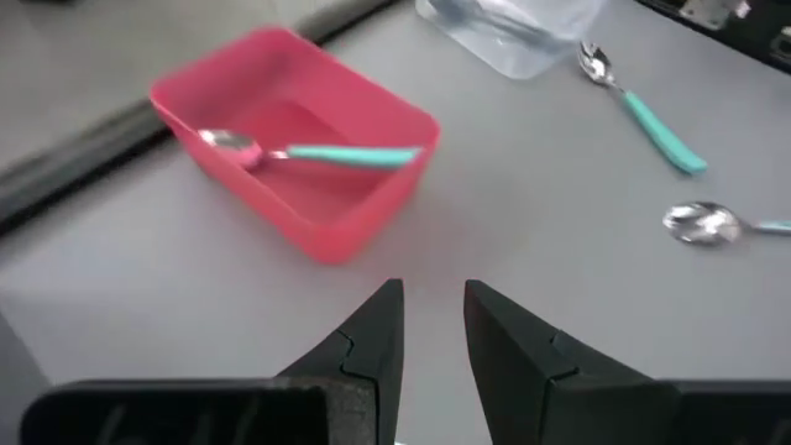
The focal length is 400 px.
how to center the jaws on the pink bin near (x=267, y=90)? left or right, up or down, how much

13.2 cm left, 4.7 cm up

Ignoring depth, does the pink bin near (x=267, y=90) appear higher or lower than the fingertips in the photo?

higher

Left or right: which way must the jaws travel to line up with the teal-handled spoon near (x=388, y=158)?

left

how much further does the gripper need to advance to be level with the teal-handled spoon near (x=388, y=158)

20.3 cm

